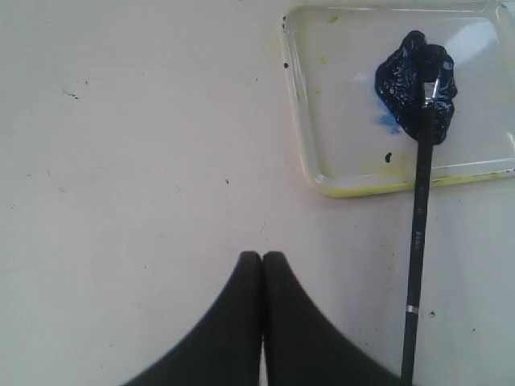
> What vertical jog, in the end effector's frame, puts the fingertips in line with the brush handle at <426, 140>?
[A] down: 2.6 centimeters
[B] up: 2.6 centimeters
[A]
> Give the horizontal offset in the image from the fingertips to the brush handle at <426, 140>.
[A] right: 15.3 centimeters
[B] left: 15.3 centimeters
[A]
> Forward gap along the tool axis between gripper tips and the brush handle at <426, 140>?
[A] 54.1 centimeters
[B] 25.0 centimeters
[B]
